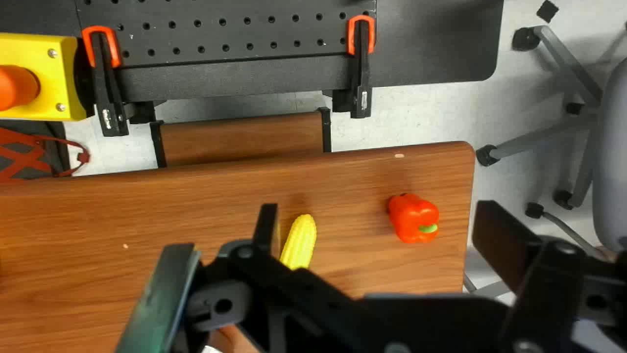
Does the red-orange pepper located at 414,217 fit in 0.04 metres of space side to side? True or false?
false
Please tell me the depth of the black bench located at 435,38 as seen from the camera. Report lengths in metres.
The camera is 0.438 metres from the black bench located at 435,38.
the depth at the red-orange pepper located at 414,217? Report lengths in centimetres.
Close to 38.2 centimetres.
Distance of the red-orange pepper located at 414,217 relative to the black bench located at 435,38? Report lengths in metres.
It's about 0.223 metres.
